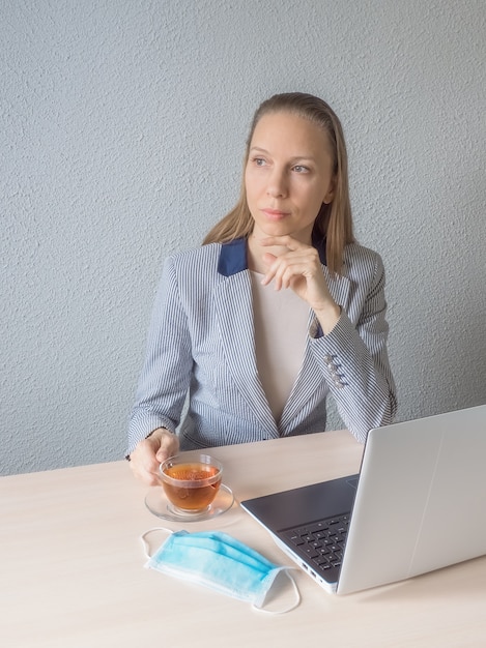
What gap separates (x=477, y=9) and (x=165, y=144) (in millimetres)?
1011

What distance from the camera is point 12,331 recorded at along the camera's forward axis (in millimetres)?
1911

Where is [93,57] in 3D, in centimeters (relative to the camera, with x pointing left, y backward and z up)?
(38, -180, 67)

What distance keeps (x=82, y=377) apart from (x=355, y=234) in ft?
2.97

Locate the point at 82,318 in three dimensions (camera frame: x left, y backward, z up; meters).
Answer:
(0.44, -1.96, 0.02)

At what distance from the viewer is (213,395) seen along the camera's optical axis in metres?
1.53

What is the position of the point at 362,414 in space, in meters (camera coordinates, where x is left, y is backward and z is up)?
(-0.23, -1.38, -0.18)

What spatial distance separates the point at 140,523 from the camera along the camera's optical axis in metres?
1.02

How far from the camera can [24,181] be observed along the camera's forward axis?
5.98ft

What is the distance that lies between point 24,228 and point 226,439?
79cm

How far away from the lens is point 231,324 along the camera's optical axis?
4.90 feet

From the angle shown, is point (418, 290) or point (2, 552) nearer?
point (2, 552)

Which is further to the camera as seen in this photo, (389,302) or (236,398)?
(389,302)

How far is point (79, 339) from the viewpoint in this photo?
1.97 m

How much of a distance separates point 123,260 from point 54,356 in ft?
1.08

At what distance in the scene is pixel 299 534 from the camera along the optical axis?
979mm

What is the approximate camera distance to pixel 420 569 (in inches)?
35.2

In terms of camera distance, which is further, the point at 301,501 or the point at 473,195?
the point at 473,195

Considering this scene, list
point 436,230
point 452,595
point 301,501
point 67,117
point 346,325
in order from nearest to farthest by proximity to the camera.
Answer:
point 452,595 < point 301,501 < point 346,325 < point 67,117 < point 436,230

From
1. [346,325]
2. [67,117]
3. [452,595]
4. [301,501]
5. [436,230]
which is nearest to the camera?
[452,595]

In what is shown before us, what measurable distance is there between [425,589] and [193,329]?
0.77 metres

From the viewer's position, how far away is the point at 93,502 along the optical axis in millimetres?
1075

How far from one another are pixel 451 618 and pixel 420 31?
172 centimetres
